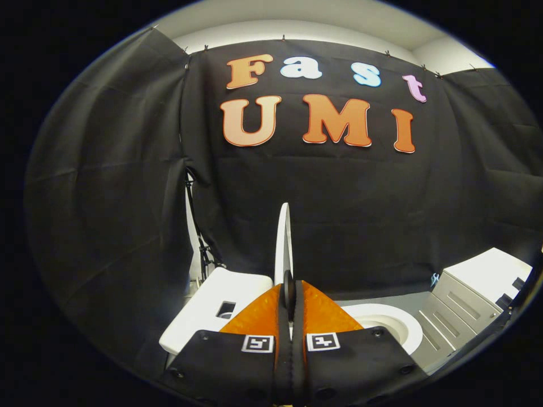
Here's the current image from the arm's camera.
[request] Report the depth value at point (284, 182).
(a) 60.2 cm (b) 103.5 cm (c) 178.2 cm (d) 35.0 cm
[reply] (b) 103.5 cm
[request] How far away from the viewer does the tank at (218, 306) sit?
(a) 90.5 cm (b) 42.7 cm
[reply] (b) 42.7 cm
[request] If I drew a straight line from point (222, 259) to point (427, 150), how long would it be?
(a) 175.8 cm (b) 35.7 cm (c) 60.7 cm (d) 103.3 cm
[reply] (a) 175.8 cm
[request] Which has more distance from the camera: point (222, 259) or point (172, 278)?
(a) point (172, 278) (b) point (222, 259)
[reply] (b) point (222, 259)
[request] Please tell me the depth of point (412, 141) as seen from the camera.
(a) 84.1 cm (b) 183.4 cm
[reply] (a) 84.1 cm
